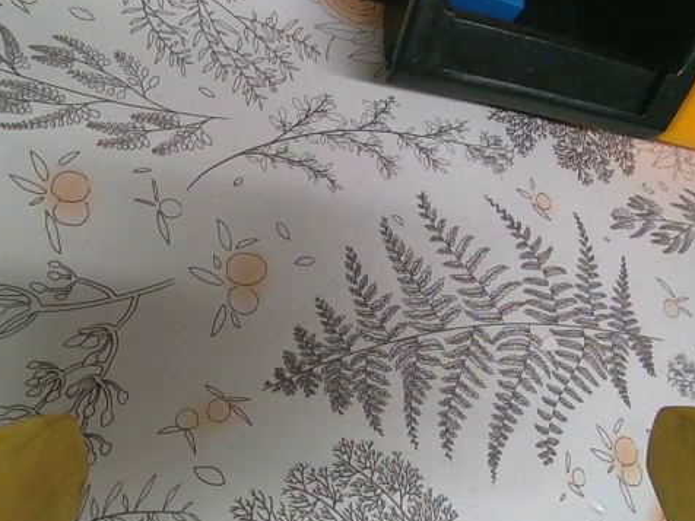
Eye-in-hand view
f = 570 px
- What distance separates pixel (288, 186) from the camera? Tell me briefly.
- The distance between the lens and pixel (288, 186) is 0.194 meters.
- What depth would a depth sensor at the camera report for pixel (660, 353)? Tell me briefly.
- Along the camera's viewing axis, pixel (660, 353) is 0.232 meters out.
- Kindly provide the distance between pixel (660, 353) and pixel (513, 280). Tell me briefly.
- Measured in 3D, the distance from pixel (660, 353) to pixel (513, 280) is 0.074 meters.
